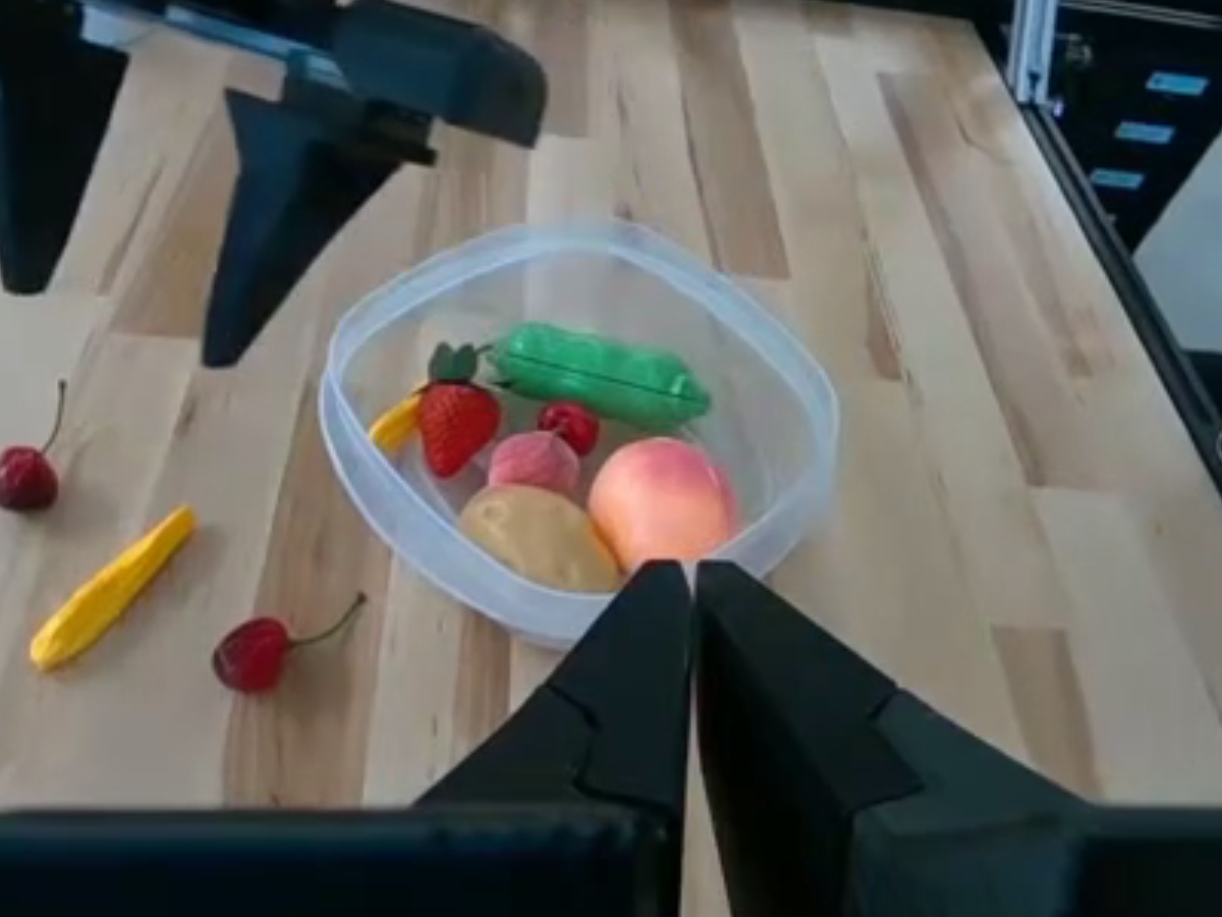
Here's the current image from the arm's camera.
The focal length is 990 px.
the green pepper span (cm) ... 8.9
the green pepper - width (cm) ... 3.0
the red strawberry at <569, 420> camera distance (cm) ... 37.9
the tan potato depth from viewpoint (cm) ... 33.0
